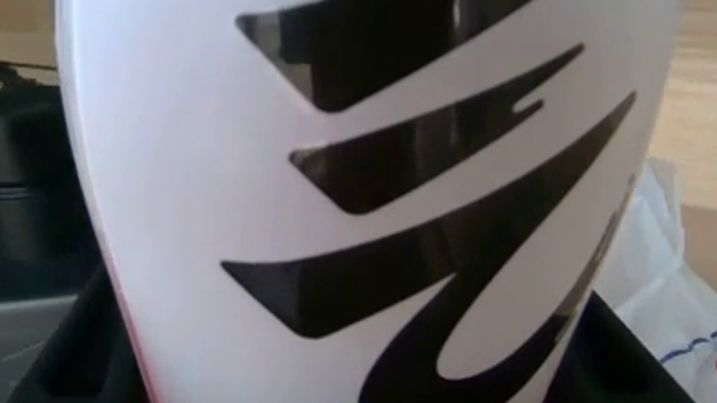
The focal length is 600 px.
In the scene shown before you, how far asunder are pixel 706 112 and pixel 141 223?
355 mm

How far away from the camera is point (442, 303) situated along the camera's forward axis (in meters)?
0.06

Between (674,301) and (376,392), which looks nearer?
(376,392)

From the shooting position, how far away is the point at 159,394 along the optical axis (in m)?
0.07

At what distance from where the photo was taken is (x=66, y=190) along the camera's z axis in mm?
126

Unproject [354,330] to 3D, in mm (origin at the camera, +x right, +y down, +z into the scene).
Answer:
(0, 14, 62)

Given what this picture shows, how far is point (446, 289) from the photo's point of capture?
0.06 metres

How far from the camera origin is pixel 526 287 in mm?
66

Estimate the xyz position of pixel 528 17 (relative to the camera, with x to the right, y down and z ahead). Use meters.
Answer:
(0.014, -0.015, 0.052)

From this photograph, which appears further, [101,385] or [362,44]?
[101,385]

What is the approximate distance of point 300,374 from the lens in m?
0.07

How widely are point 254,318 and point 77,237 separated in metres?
0.08

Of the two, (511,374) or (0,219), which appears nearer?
(511,374)

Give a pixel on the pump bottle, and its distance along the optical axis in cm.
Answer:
(11, 258), 12.2 cm

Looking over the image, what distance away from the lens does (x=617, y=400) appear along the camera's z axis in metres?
0.08

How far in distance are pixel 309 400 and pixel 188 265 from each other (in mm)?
21

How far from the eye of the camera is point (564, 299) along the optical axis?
7.0 cm

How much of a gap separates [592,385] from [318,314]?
0.152 feet
